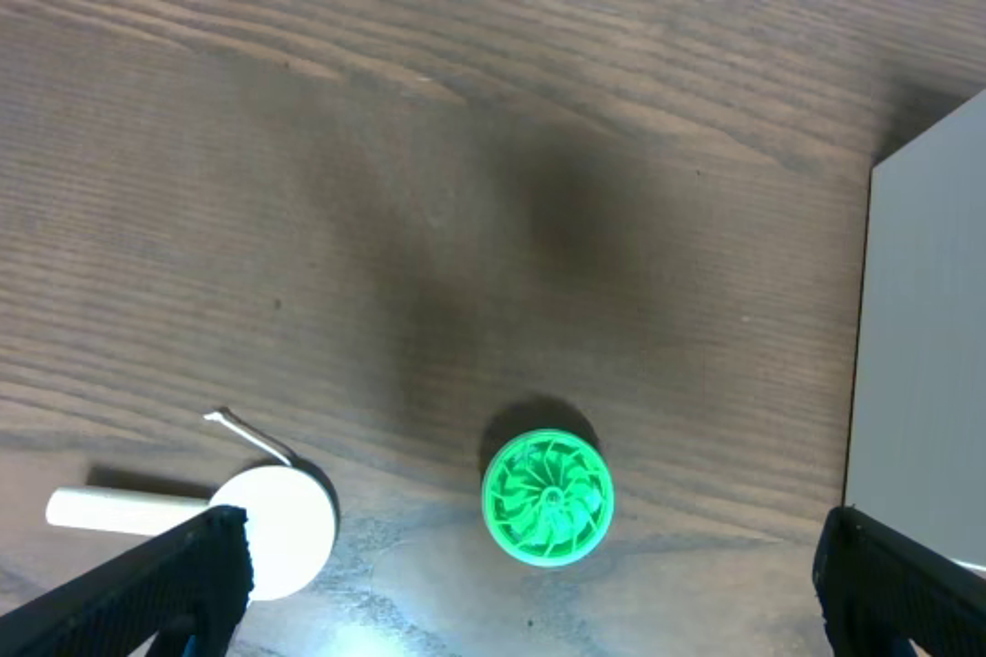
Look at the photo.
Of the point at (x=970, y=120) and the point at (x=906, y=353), the point at (x=970, y=120) is higher.
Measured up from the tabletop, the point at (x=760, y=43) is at 0.000 m.
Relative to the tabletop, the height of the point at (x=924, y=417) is 0.042 m.
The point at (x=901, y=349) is 0.027 m above the tabletop.
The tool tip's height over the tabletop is 0.160 m.
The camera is 0.259 m above the tabletop.
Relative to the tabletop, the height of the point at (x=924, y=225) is 0.038 m.
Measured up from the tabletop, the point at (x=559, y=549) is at 0.025 m.
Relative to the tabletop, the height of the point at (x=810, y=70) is 0.000 m.
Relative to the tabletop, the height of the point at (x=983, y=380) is 0.071 m.
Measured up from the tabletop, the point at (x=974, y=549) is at 0.068 m.
